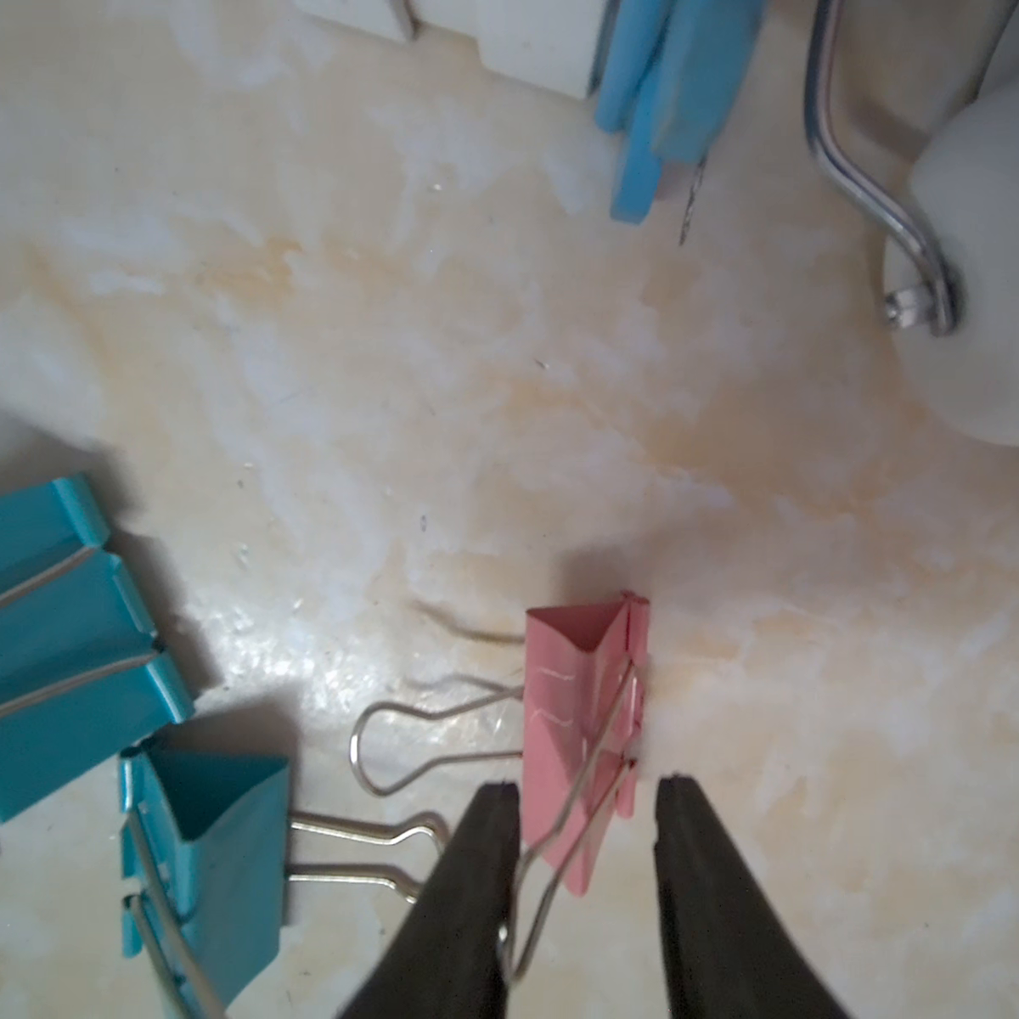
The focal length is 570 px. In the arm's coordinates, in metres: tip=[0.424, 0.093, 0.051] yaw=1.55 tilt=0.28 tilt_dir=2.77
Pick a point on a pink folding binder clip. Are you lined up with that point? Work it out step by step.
Pink folding binder clip: at (582, 706)
Spot straight below the gripper: (577, 781)
Error right in the image ≈ 0.001 m
Error up in the image ≈ 0.014 m
Image right, in the arm's axes = (cos(yaw), sin(yaw)) = (cos(1.55), sin(1.55)) = (0.021, 1.000)
Image up, in the arm's axes = (-sin(yaw), cos(yaw)) = (-1.000, 0.021)
Move = error right × image right + error up × image up = 0.001 × (0.021, 1.000) + 0.014 × (-1.000, 0.021) = (-0.014, 0.001) m
Goal = tip + move = (0.424, 0.093) + (-0.014, 0.001) = (0.410, 0.094) m
Distance to move = √((-0.014)² + 0.001²) = 0.014 m
Lined up (within 0.02 m)? 0.014 < 0.02, so yes
